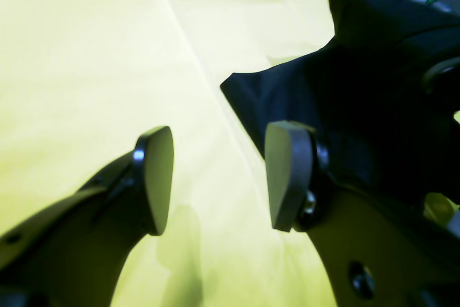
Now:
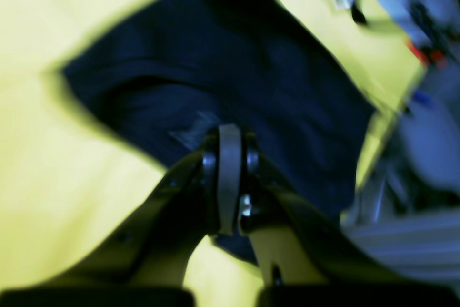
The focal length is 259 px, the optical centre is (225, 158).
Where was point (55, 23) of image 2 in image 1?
[186, 39]
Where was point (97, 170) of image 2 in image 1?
[189, 167]
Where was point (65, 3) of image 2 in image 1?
[198, 26]
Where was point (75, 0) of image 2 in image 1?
[205, 26]
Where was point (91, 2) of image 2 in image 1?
[216, 31]
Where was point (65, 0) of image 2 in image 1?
[198, 24]
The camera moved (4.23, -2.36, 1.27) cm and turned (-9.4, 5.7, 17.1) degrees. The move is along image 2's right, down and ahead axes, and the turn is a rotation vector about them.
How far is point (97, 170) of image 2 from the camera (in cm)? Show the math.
Same point in image 1: (189, 167)
Lens distortion: small
Corrected for the turn = (189, 167) rotated by (9.4, -5.7, -17.1) degrees = (160, 139)
Parallax in x = 160 − 97 = 63 px
Pixels from centre = 160 − 225 = -65 px
Depth = (focal length × move right − pixels from centre × move ahead) ÷ parallax = (259 × 4.23 − (-65) × 1.27) ÷ 63 = (1095.57 − (-82.55)) ÷ 63 = 1178.12 ÷ 63 = 18.7 cm
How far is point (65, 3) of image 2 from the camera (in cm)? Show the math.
Same point in image 1: (198, 26)
Lens distortion: small
Corrected for the turn = (198, 26) rotated by (9.4, -5.7, -17.1) degrees = (118, -16)
Parallax in x = 118 − 65 = 53 px
Pixels from centre = 118 − 225 = -107 px
Depth = (focal length × move right − pixels from centre × move ahead) ÷ parallax = (259 × 4.23 − (-107) × 1.27) ÷ 53 = (1095.57 − (-135.89)) ÷ 53 = 1231.46 ÷ 53 = 23.2 cm
